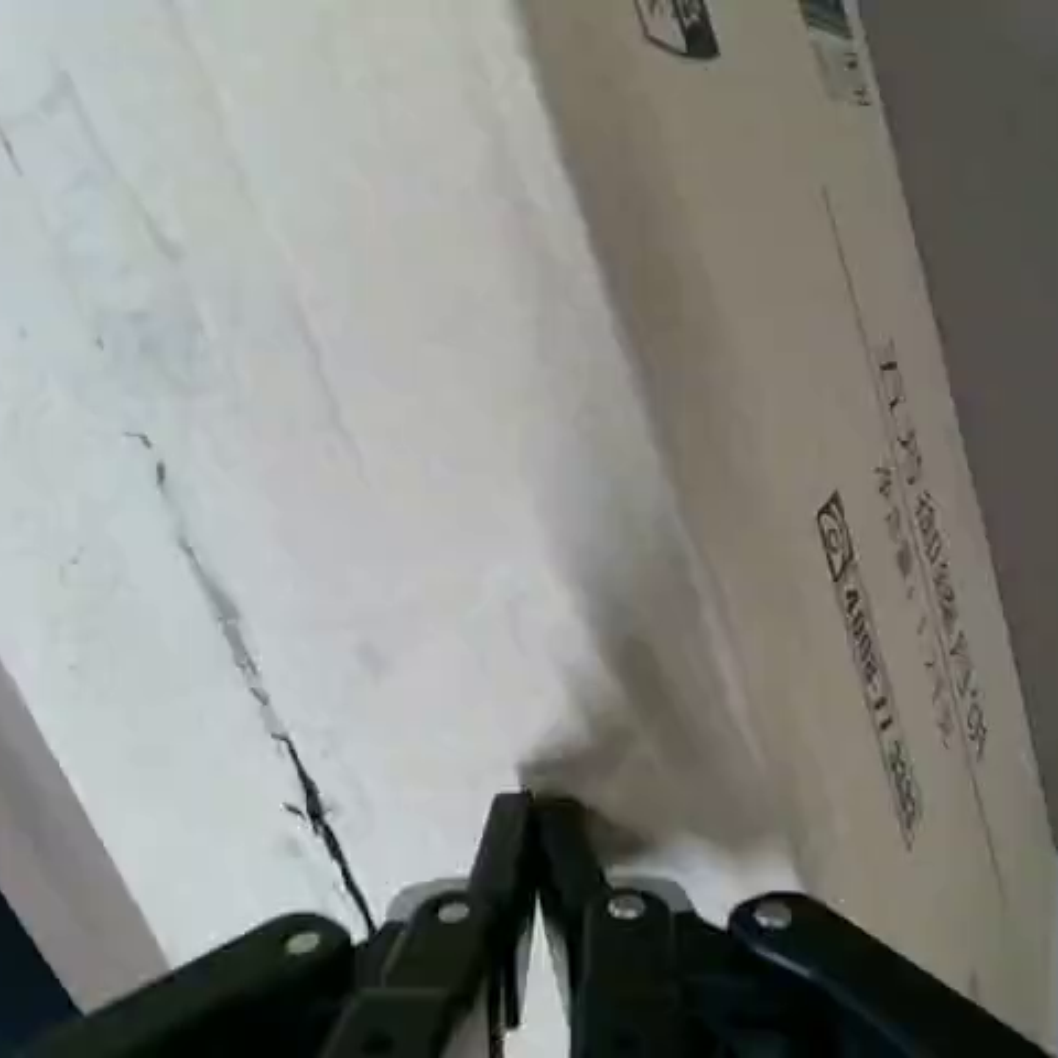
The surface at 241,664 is 20.0 centimetres above the table.
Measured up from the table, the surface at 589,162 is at 18.5 centimetres.
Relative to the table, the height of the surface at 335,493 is 19.7 centimetres.
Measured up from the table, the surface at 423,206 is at 19.3 centimetres.
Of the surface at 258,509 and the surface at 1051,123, the surface at 1051,123 is lower.
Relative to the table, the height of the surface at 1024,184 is 0.0 centimetres.
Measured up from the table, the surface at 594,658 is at 19.4 centimetres.
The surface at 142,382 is 19.9 centimetres above the table.
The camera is 29.5 centimetres above the table.
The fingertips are 19.7 centimetres off the table.
